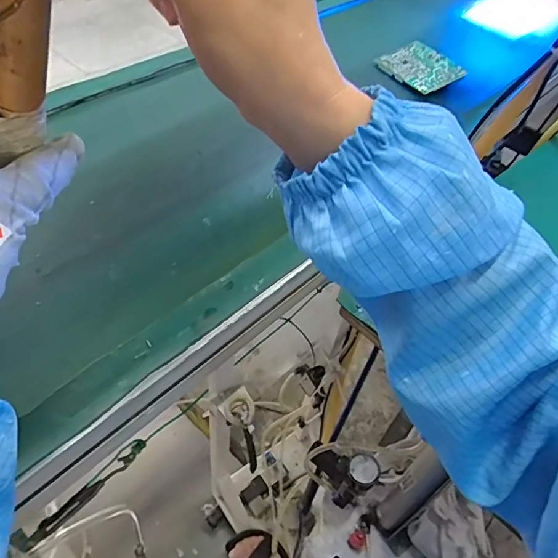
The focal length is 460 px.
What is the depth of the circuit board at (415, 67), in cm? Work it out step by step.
Edge pixels: (374, 61), (466, 73)
Real size ≈ 15.8 cm
Apparent size = √((466 - 374)² + (73 - 61)²) = 93 px
Depth = focal length × real size / apparent size = 460 × 15.8 / 93 = 78.2 cm
